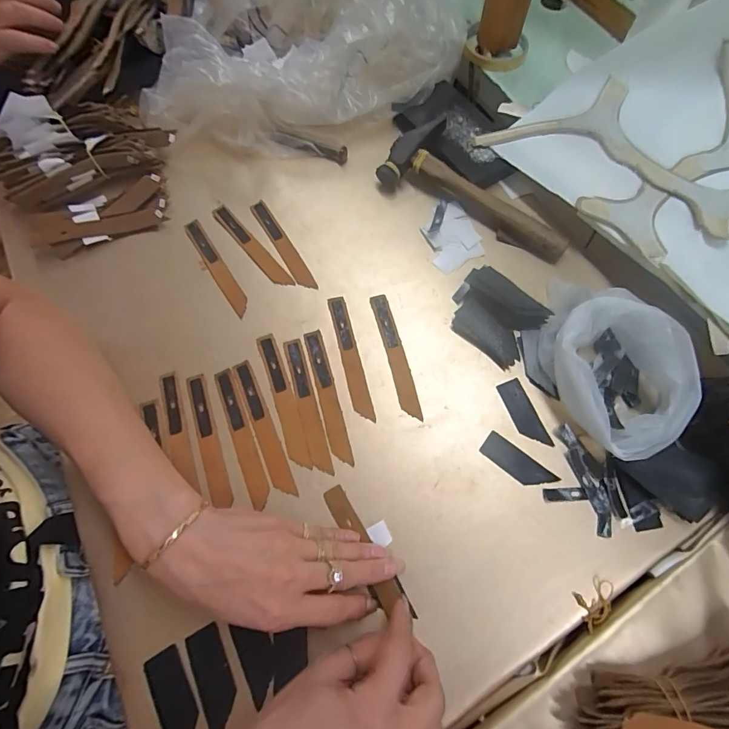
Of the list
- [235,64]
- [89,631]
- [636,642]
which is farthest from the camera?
[235,64]

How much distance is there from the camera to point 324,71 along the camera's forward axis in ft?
1.358

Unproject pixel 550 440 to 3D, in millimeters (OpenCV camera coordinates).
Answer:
(164, 66, 333)

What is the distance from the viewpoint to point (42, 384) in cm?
28.8

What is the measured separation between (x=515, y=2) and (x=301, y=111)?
269mm

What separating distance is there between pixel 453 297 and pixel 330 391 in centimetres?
15.2

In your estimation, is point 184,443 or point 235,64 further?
point 235,64

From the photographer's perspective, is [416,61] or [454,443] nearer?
[454,443]

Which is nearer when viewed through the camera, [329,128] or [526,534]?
[526,534]

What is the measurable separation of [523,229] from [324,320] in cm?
22.6

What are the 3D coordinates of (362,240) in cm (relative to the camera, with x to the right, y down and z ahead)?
(0.0, -13.4, 42.3)

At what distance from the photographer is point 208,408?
1.180 ft

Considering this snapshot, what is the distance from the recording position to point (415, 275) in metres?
0.401

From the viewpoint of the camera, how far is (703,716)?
0.757ft

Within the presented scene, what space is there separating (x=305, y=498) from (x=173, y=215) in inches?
12.98

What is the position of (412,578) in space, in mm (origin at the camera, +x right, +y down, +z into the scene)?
(39, 164, 306)

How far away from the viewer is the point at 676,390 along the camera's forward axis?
0.292m

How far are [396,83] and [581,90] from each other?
0.691 ft

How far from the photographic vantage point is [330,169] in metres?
0.458

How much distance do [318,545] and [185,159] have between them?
0.444 meters

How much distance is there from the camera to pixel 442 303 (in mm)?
386

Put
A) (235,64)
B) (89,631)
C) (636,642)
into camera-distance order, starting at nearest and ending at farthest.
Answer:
(636,642), (89,631), (235,64)

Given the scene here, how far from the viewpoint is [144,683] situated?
28.9 cm
